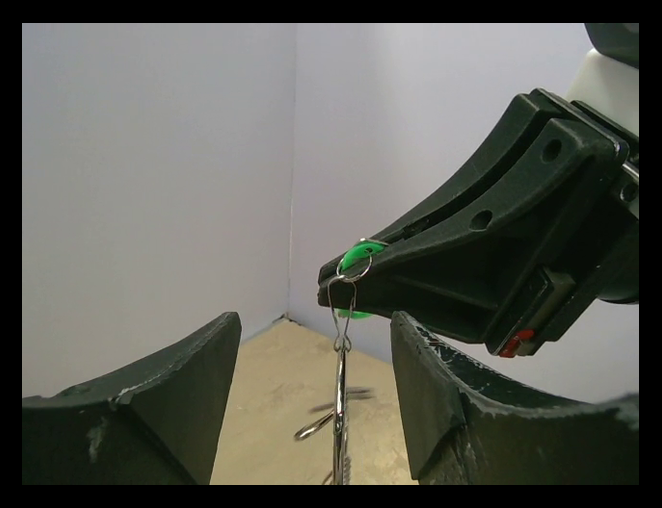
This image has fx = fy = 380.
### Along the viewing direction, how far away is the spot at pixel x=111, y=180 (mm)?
~559 mm

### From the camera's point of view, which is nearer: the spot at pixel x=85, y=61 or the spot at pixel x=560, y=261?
The spot at pixel x=560, y=261

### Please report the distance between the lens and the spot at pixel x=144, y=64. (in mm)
~557 mm

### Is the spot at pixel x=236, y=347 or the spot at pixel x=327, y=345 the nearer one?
The spot at pixel x=236, y=347

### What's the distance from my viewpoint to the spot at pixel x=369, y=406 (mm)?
~682 mm

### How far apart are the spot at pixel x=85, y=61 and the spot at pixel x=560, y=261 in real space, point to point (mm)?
~608 mm

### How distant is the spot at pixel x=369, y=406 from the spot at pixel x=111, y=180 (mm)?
~569 mm

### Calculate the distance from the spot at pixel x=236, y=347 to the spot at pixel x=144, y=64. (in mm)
~584 mm

